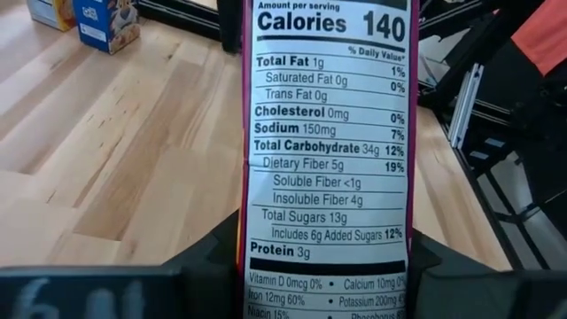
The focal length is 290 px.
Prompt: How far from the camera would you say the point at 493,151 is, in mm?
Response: 655

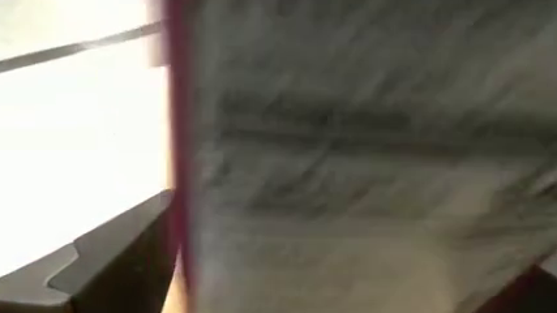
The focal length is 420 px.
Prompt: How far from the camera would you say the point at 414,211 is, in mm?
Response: 65

